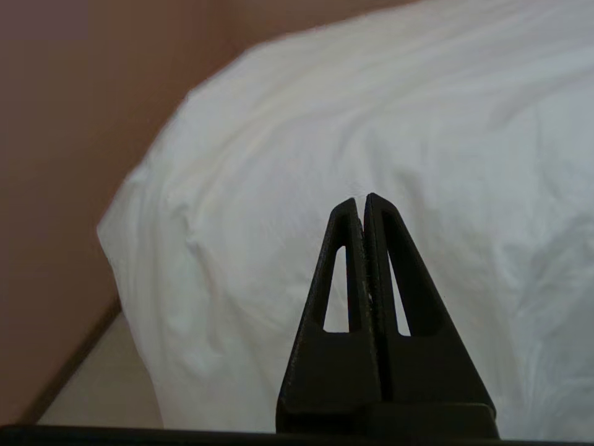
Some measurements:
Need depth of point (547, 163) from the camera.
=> 339 millimeters.
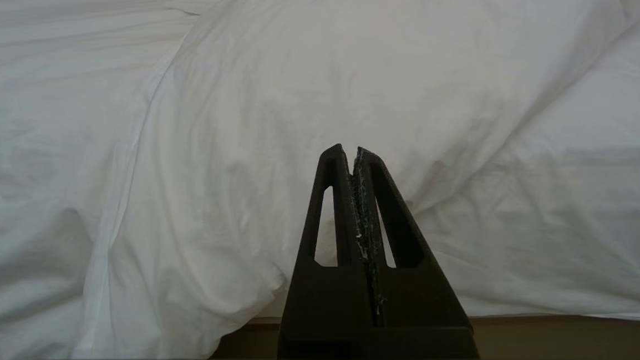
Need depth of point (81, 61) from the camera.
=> 404 millimeters.
